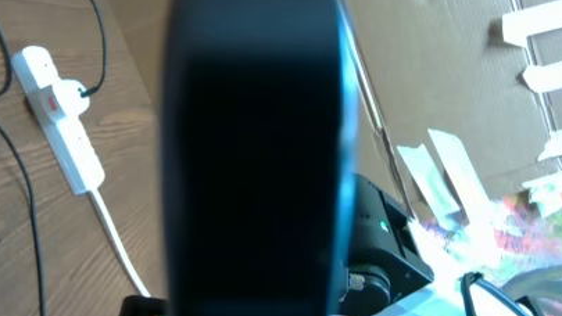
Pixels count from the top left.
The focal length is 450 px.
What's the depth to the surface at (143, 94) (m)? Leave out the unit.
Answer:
0.937
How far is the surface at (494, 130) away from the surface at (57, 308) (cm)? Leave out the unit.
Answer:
85.6
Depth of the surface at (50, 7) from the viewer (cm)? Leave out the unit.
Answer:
68.0
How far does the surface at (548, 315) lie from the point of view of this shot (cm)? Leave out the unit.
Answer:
107.6
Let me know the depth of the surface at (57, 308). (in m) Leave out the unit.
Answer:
0.497
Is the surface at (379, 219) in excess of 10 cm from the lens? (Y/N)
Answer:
Y
